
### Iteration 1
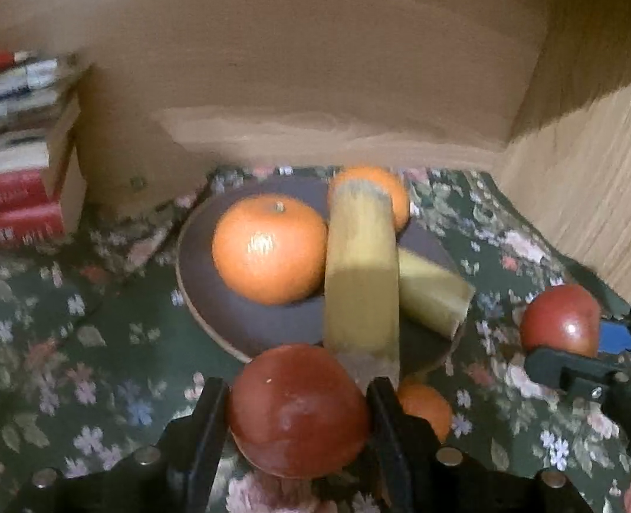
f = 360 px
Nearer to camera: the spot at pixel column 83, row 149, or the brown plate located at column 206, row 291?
the brown plate located at column 206, row 291
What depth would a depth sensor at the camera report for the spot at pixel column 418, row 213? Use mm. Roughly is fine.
around 366 mm
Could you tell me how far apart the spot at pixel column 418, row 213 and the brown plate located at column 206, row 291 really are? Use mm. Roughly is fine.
around 247 mm

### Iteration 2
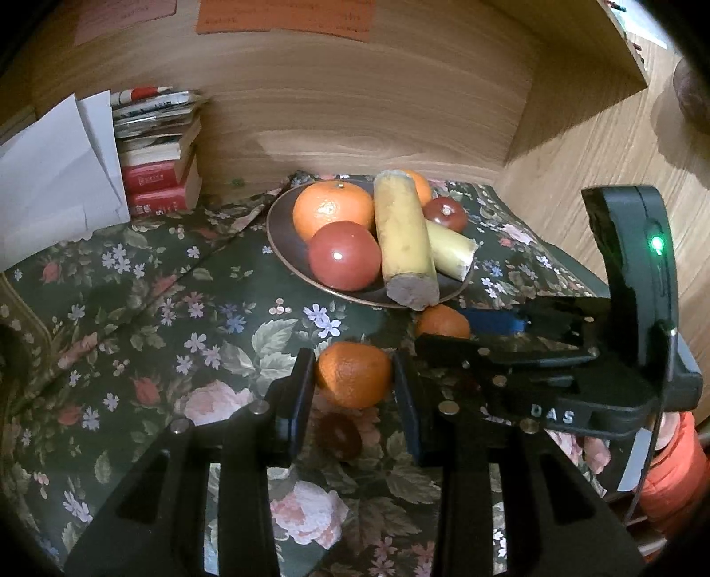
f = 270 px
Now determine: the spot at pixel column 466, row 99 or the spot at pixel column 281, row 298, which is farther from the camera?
the spot at pixel column 466, row 99
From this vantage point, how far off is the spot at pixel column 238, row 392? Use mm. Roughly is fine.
around 137 mm
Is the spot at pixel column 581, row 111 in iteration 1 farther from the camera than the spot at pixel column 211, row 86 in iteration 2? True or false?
true
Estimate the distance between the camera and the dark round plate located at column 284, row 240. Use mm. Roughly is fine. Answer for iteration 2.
around 213 mm
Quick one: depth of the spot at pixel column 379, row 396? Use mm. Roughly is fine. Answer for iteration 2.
around 107 mm
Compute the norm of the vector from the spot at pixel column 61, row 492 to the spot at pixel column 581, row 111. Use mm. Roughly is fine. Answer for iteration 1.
around 518 mm
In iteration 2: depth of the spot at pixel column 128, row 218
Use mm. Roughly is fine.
around 184 mm
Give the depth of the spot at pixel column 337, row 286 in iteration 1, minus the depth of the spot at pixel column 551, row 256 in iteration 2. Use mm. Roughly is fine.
-169 mm
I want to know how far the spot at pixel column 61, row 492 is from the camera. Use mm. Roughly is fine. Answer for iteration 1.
around 53 mm
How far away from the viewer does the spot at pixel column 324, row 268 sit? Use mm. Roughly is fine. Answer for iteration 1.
around 201 mm
